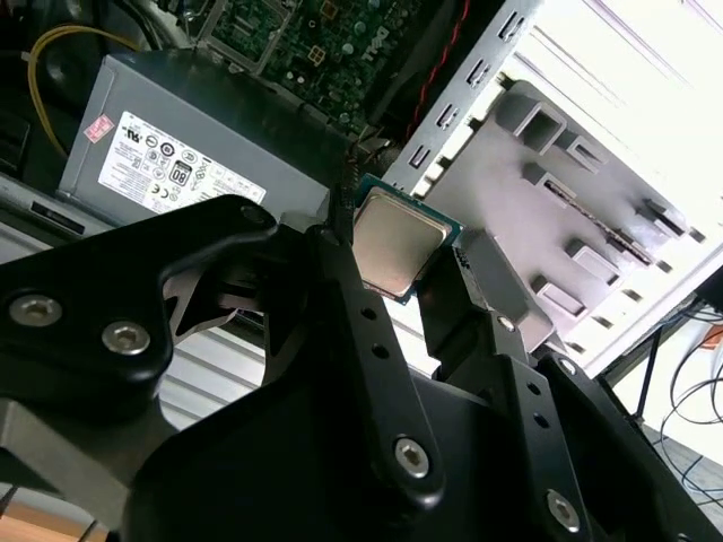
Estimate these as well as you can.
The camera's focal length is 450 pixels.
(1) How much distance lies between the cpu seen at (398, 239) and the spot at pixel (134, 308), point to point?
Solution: 93 mm
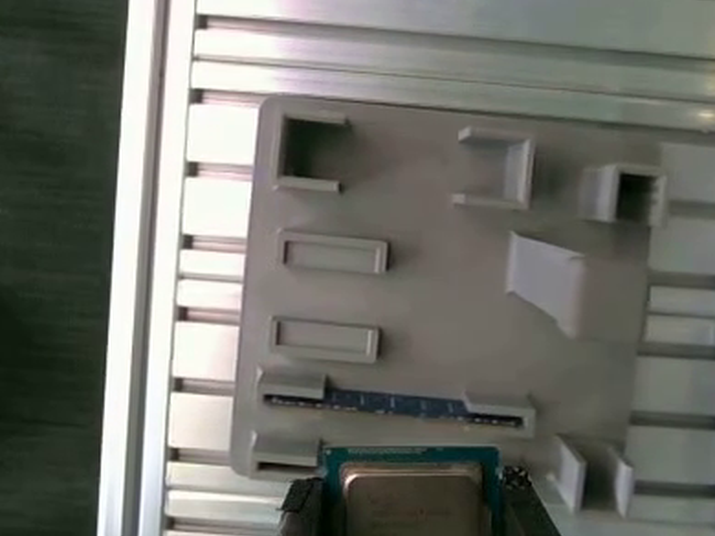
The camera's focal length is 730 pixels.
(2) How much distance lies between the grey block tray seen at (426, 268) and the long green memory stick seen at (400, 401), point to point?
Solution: 72 mm
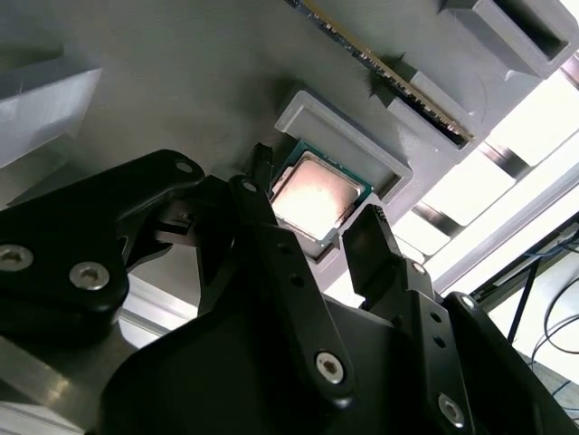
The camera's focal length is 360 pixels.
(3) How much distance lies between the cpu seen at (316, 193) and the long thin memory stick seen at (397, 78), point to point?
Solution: 56 mm
